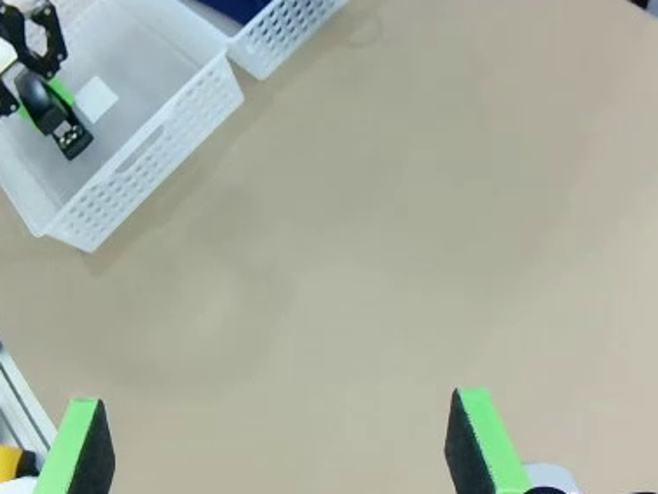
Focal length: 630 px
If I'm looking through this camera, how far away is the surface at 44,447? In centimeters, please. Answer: 61.9 centimeters.
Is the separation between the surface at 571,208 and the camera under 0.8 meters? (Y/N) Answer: Y.
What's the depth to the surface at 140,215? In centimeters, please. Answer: 52.6 centimeters.
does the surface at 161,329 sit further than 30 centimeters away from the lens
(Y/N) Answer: Y.
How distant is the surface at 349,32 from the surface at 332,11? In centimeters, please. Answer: 2.8 centimeters.
